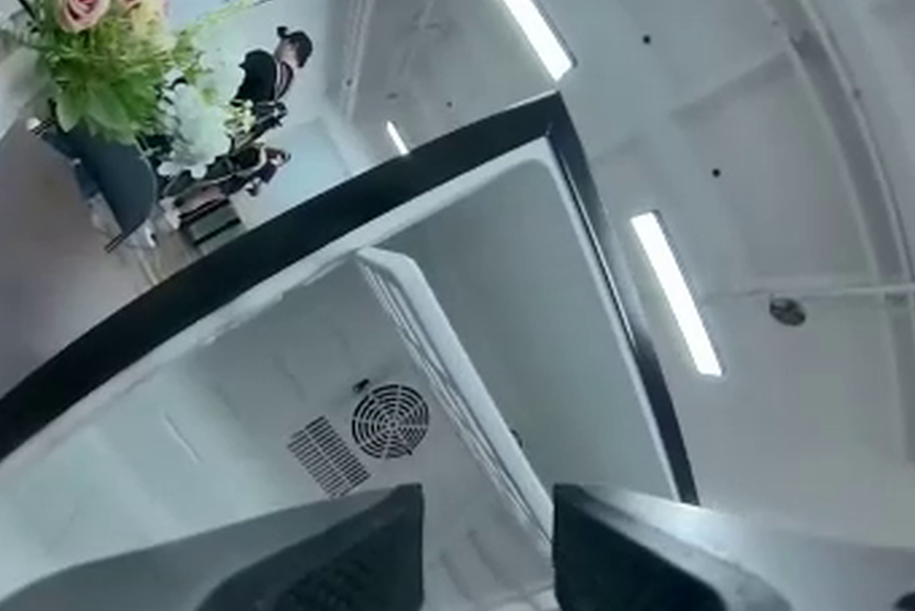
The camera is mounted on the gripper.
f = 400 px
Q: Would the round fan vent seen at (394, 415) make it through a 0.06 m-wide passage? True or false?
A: false
